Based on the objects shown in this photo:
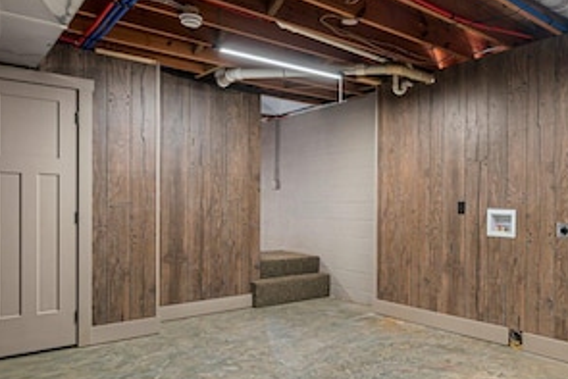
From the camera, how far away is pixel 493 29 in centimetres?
318

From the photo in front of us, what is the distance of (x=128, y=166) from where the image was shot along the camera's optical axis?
4579mm

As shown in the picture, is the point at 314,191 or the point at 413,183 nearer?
the point at 413,183

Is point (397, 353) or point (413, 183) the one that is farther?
point (413, 183)

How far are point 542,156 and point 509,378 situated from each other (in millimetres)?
1744

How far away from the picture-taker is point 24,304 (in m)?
4.04

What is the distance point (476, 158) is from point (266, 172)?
3881 mm

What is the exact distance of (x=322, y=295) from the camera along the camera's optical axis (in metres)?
5.72

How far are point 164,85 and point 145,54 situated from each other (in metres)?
0.44

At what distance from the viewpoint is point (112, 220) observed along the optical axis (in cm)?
449

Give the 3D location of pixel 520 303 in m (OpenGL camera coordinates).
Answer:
(2.01, -0.96, -3.39)

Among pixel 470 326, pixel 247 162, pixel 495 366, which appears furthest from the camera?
pixel 247 162

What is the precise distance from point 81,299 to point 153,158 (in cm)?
139

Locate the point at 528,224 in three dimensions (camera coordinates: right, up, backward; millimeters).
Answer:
(2055, -292, -3361)

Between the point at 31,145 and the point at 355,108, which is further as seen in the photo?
the point at 355,108

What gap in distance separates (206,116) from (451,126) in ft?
8.67

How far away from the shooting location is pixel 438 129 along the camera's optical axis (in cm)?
425

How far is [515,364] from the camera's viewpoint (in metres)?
3.06

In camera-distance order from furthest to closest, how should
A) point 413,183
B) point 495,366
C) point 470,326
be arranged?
point 413,183, point 470,326, point 495,366

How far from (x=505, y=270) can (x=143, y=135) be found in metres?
3.59

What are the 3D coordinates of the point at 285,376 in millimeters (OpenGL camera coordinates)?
(53, -1313, -3145)

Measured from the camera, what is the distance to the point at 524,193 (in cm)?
340

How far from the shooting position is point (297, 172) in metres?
6.54
